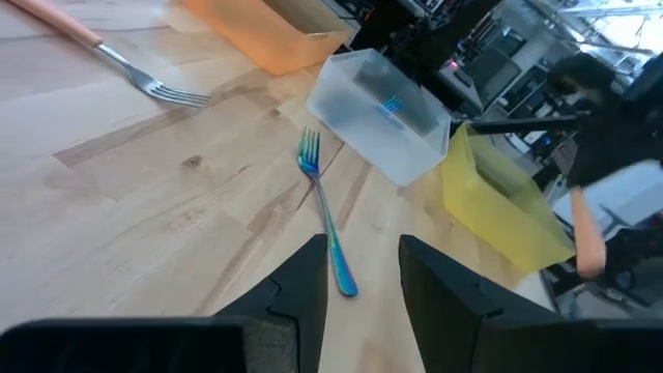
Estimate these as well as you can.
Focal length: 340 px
The camera sees the blue fork at (309, 143) at a depth of 14.5 inches.
Relative to the gripper, the blue fork at (309, 143) is on the left.
